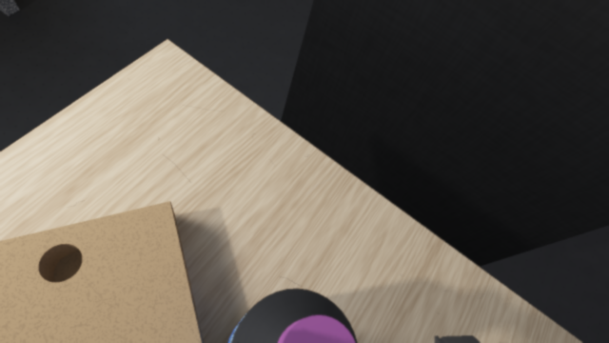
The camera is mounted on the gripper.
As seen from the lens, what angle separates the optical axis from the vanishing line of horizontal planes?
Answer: ~61°
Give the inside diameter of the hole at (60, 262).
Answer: ~25 millimeters
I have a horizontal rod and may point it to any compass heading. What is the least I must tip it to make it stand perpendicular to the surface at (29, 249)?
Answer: ~90°
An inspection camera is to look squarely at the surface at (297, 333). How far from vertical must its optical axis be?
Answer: ~0°
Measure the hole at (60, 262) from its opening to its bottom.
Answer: ~24 millimeters
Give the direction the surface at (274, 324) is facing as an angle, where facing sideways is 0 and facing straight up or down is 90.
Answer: ~33°
